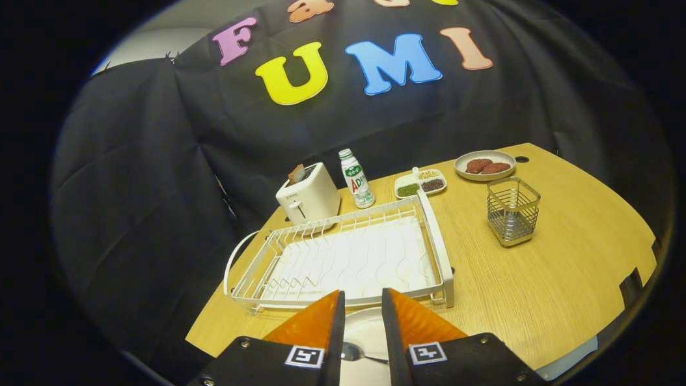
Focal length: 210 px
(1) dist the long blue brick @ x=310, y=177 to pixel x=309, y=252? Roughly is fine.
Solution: I can't spot any long blue brick.
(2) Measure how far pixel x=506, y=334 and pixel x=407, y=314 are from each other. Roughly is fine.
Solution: It comes to 20 centimeters.
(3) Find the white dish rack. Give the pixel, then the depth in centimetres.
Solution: x=345, y=259, 42 centimeters
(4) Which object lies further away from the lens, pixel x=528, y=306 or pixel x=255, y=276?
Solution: My answer is pixel x=255, y=276.
